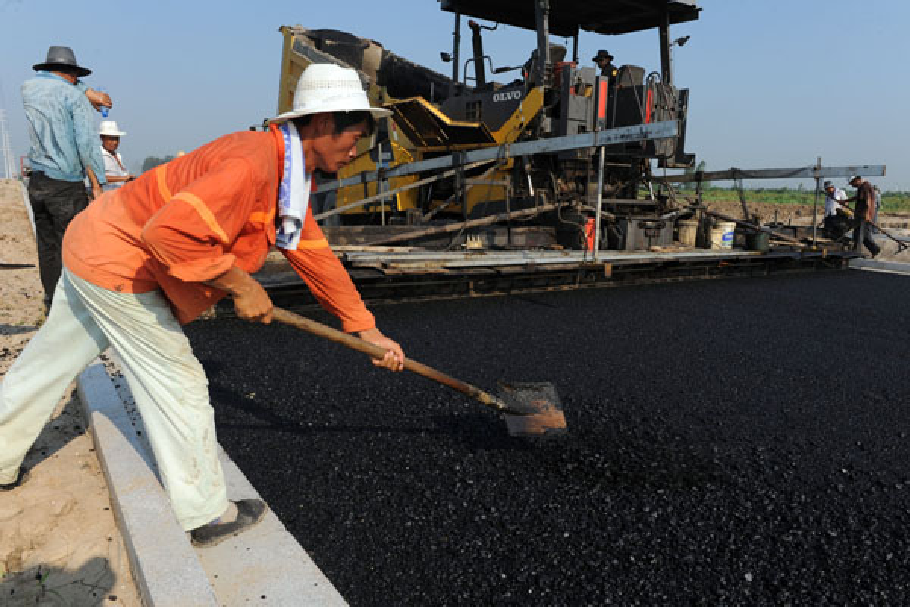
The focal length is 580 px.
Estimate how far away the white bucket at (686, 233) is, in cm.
777.7
